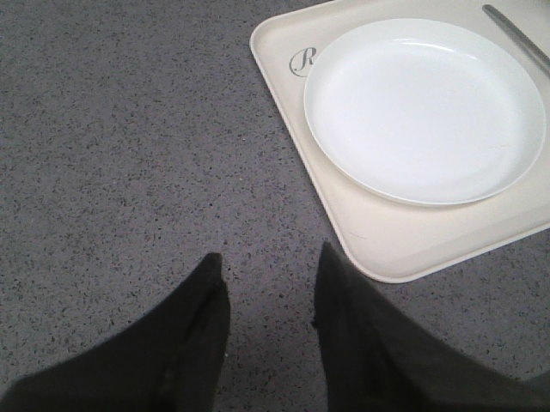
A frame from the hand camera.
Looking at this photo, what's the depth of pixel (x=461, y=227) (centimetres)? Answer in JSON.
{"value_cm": 30.0}
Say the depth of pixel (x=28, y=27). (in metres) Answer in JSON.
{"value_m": 0.414}
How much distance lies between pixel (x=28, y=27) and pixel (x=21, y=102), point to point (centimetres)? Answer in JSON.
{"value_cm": 9.7}
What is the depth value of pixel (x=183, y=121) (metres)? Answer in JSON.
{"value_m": 0.353}
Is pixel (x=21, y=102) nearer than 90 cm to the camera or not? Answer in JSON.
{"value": true}
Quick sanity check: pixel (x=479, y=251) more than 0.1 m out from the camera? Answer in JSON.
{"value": true}
